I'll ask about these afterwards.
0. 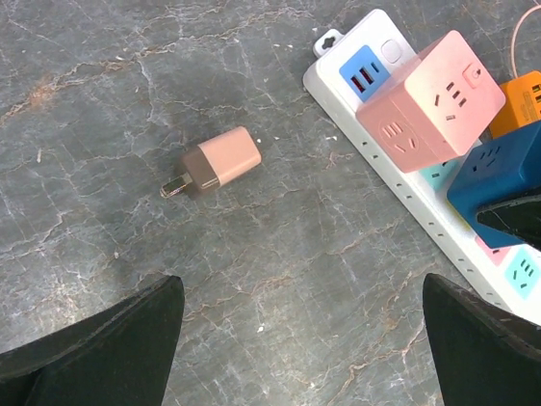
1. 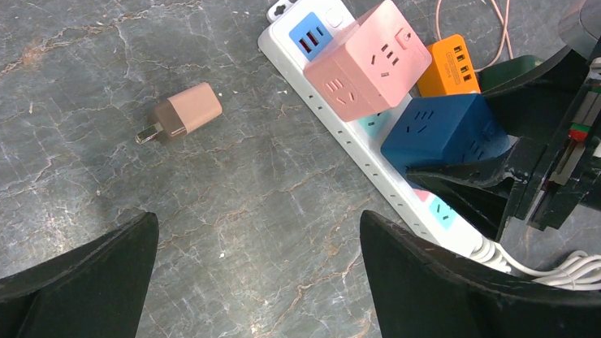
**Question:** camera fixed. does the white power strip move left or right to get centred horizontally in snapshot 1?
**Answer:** left

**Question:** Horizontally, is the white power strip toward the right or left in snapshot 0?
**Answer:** right

